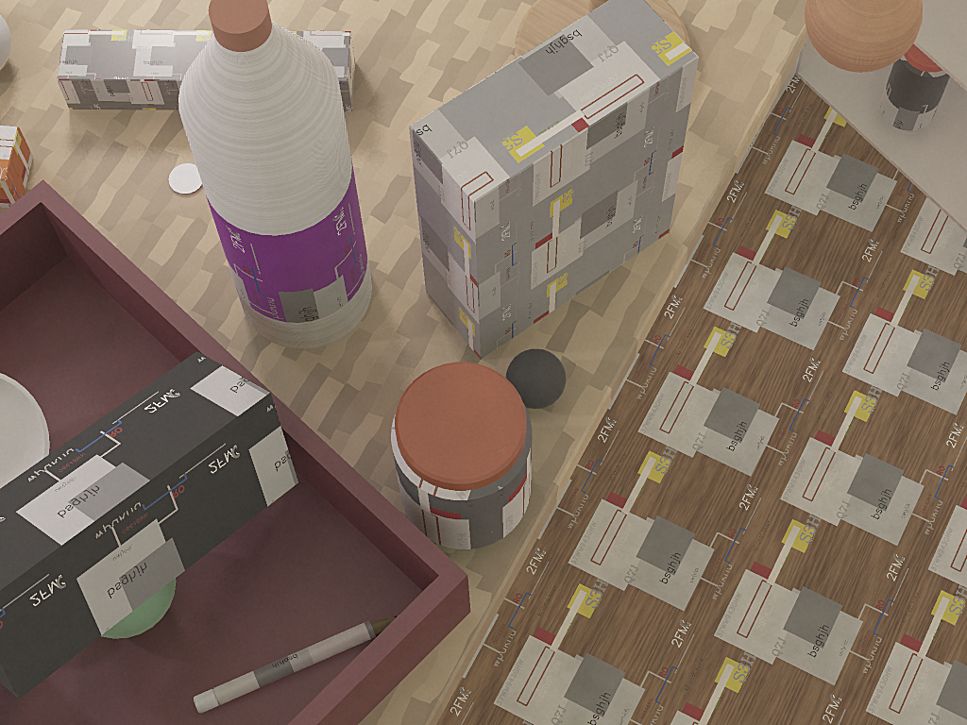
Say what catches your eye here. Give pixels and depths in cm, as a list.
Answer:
- box (551, 170): 96.3 cm
- jar (463, 455): 96.9 cm

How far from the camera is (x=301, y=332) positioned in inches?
43.40

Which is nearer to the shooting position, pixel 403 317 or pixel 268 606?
pixel 268 606

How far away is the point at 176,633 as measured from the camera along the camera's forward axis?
1.04 metres

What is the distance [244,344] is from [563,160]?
281 millimetres

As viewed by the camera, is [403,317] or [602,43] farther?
[403,317]

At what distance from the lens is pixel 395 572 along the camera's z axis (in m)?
1.06

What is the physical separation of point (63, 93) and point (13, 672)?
1.478 feet

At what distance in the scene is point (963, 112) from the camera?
229.2 cm

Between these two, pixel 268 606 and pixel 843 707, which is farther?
pixel 843 707

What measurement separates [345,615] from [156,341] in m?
0.23

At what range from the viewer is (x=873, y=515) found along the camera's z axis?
206.5 centimetres

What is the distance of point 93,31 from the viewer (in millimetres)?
1187

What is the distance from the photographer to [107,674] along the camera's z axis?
103.4 cm

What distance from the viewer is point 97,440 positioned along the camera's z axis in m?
0.96

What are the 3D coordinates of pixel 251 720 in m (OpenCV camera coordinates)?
(-0.138, 0.214, 1.021)

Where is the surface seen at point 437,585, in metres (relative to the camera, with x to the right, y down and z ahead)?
(-0.026, 0.128, 0.979)

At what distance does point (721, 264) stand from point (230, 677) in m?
1.30
